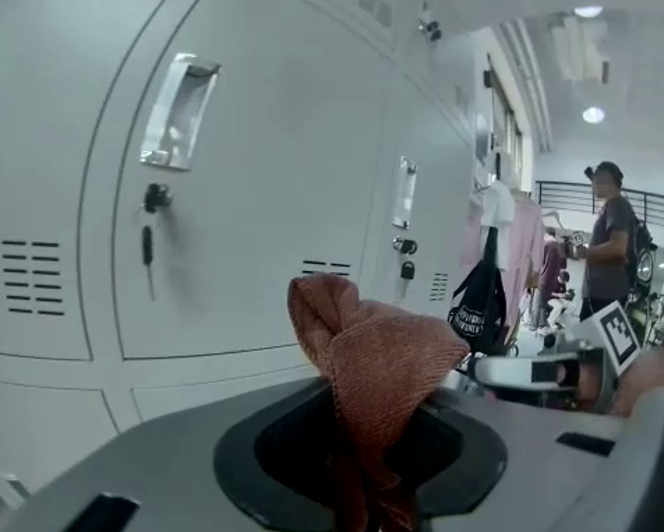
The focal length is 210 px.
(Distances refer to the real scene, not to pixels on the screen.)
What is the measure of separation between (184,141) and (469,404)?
24.7cm

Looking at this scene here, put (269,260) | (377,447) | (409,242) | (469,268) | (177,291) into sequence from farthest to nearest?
(469,268)
(409,242)
(269,260)
(177,291)
(377,447)

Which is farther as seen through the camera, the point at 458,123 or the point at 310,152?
the point at 458,123

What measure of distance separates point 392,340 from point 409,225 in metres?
0.28

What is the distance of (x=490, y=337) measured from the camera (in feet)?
3.07

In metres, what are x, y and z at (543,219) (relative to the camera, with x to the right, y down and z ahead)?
(1.585, -0.380, 1.145)

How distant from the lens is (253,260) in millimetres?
198

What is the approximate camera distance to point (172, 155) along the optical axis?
14.2 centimetres

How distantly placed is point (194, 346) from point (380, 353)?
186mm

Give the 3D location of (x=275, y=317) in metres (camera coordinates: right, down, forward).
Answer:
(-0.061, 0.055, 0.220)

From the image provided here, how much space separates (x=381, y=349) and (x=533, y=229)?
1798mm

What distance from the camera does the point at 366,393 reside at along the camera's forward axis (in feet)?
0.23

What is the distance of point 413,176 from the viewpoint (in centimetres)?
31.1

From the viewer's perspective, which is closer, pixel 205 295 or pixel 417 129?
pixel 205 295

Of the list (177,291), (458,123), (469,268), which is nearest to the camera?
(177,291)

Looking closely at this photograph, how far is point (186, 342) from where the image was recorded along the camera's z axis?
17.0cm

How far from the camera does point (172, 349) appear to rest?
16.3cm

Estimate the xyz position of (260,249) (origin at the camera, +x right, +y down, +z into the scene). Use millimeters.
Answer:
(-69, -16, 200)

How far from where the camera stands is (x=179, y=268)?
161 millimetres

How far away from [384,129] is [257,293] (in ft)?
0.88

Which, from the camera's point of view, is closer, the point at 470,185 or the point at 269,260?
the point at 269,260

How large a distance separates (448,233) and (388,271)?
0.20 meters

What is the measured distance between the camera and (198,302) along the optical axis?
0.17m
